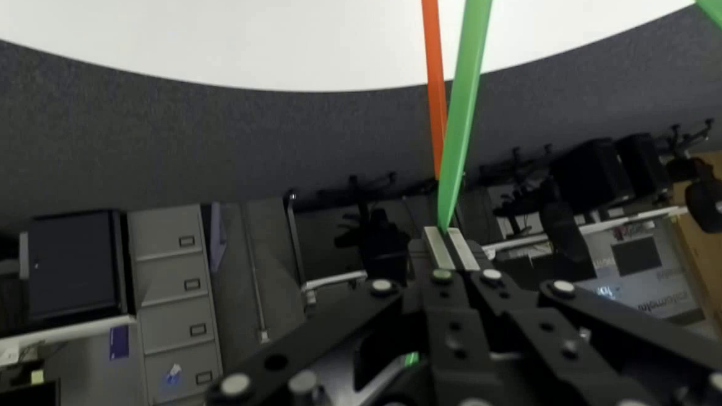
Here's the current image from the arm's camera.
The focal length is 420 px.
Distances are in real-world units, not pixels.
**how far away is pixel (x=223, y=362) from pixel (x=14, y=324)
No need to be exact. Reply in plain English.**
The real-world distance between pixel (x=14, y=324) and pixel (x=223, y=362) is approximately 139 cm.

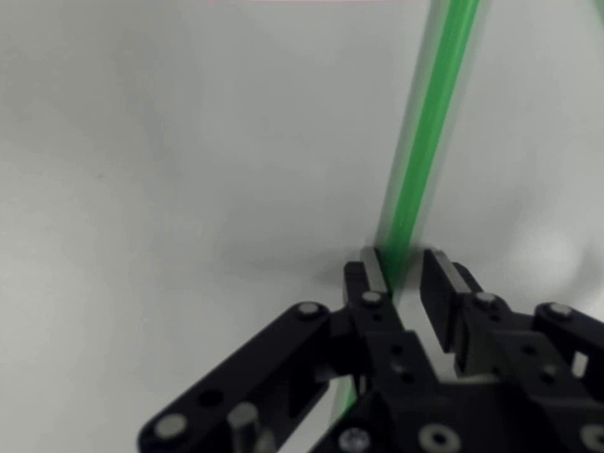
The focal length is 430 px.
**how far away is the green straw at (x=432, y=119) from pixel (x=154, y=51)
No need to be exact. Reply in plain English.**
The real-world distance between pixel (x=154, y=51) and the green straw at (x=432, y=119) is approximately 9 cm.

